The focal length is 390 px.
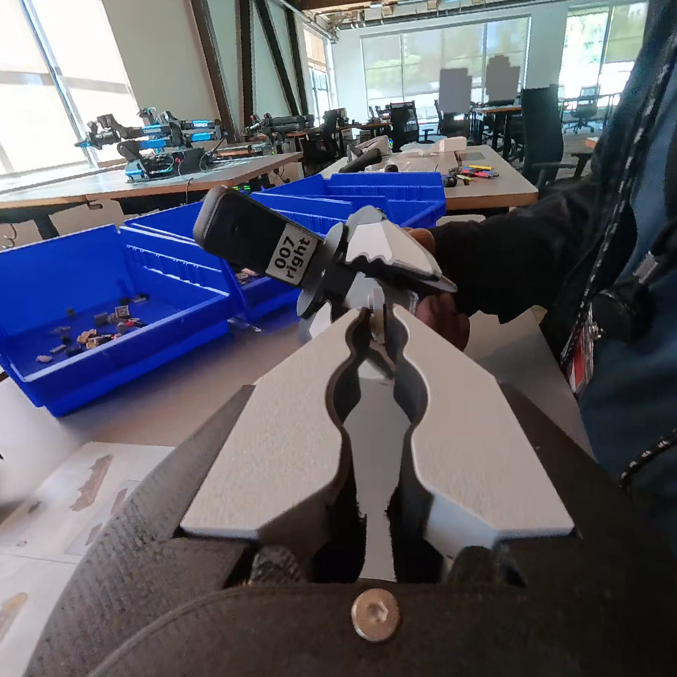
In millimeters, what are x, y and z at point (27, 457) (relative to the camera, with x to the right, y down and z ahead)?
(-251, 99, 344)

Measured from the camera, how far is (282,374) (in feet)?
0.329

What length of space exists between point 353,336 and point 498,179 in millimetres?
1224

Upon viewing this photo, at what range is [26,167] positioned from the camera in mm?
3037

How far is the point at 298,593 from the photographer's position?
52mm

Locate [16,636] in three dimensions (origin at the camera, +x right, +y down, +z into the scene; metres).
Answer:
(-0.164, 0.155, 0.215)

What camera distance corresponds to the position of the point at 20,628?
0.717 feet

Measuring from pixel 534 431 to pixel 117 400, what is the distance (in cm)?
41.2

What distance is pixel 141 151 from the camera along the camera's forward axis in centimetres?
231.6

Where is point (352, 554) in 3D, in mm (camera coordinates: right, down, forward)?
(9, 125, 221)

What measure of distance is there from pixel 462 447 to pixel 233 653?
1.96 inches

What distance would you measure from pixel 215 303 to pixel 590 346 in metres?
0.367

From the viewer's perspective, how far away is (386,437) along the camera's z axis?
299 mm

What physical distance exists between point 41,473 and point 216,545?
0.343m

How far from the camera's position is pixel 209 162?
250.6 cm

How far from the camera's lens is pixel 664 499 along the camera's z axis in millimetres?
191

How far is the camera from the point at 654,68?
18.6 centimetres

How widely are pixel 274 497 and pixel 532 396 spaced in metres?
0.308
